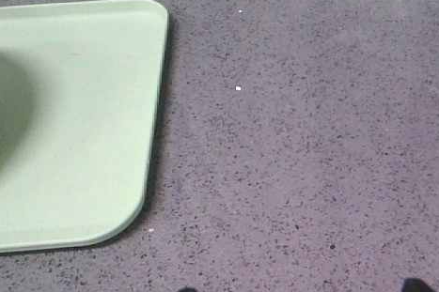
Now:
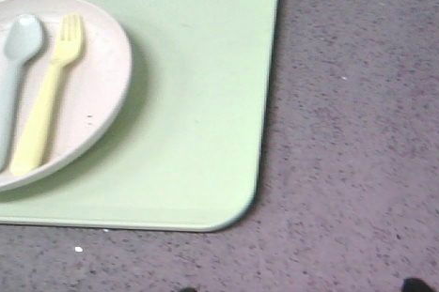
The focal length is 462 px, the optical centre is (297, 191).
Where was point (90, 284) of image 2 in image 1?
out of view
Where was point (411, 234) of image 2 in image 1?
[309, 223]
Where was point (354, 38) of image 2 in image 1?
[247, 53]
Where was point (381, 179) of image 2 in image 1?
[277, 176]
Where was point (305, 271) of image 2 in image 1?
[200, 273]
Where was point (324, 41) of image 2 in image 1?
[218, 58]
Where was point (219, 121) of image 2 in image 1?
[108, 138]
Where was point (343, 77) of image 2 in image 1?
[237, 88]
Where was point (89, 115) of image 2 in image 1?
out of view
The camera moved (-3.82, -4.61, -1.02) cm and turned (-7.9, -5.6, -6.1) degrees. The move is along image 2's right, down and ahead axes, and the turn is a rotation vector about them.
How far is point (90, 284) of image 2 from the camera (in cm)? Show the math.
In image 1: out of view, so can't triangulate
Estimated depth ~ 30.3 cm
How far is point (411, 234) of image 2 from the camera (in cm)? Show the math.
In image 1: (309, 223)
Lens distortion: small
With the camera's turn undone = (309, 223) rotated by (7.9, 5.6, 6.1) degrees = (354, 163)
Shift in y = 163 - 234 = -71 px
Pixels from centre = 163 - 191 = -28 px
Depth = (focal length * move down - pixels from centre * move ahead) / shift = (462 * (-4.61) - (-28) * (-1.02)) / (-71) = (-2129.82 - 28.56) / (-71) = -2158.38 / (-71) = 30.4 cm
